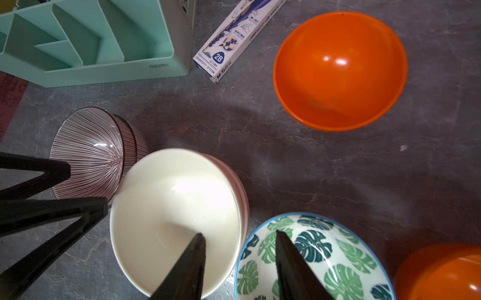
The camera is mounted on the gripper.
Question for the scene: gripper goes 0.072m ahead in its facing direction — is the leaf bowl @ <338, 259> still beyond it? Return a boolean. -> False
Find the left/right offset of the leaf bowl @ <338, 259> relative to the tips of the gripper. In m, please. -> Right 0.099m.
